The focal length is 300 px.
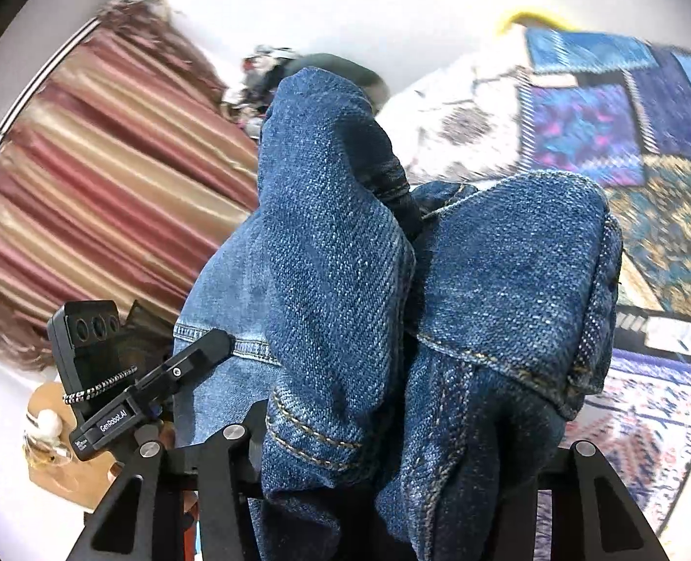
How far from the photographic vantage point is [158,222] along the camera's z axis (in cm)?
142.9

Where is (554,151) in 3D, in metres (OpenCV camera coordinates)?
(0.282, -0.183, 0.310)

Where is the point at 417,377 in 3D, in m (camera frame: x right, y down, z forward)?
(0.015, 0.021, 0.061)

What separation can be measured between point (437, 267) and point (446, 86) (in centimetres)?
63.0

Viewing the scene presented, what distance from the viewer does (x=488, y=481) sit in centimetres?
4.7

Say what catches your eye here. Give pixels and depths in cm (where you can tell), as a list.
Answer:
- jeans [325, 238]: 6.4 cm
- striped curtain [95, 171]
- patterned patchwork quilt [680, 220]

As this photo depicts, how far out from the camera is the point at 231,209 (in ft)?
5.465

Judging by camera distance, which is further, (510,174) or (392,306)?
(510,174)

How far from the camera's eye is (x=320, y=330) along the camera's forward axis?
6.5 centimetres

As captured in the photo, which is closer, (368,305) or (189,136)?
(368,305)

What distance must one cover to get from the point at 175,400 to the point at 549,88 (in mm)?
629

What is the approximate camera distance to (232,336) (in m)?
0.159

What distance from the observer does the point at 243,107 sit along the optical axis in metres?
1.630

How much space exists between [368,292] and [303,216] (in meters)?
0.022

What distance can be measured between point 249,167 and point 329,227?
184.1 cm

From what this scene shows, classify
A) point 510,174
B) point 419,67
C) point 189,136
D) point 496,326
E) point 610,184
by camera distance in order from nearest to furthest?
point 496,326 → point 610,184 → point 510,174 → point 419,67 → point 189,136

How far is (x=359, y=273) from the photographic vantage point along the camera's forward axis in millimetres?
63

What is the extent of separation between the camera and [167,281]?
1499 mm
